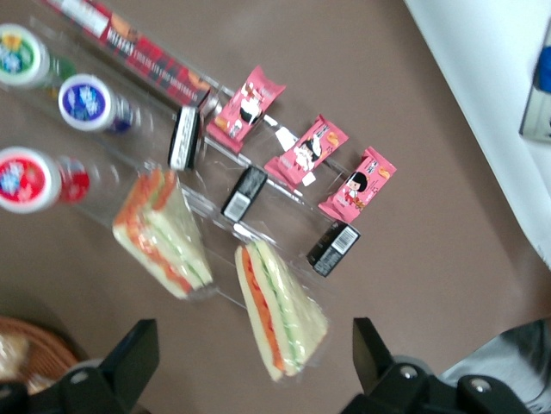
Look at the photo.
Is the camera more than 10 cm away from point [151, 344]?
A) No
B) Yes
B) Yes
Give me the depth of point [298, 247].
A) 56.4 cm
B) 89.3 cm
A) 56.4 cm
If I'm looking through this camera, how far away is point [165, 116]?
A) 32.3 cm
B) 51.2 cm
B) 51.2 cm
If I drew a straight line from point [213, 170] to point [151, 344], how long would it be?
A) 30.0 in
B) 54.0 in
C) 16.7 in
C) 16.7 in
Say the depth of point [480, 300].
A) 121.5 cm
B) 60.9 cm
B) 60.9 cm
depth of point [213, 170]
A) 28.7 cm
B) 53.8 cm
B) 53.8 cm
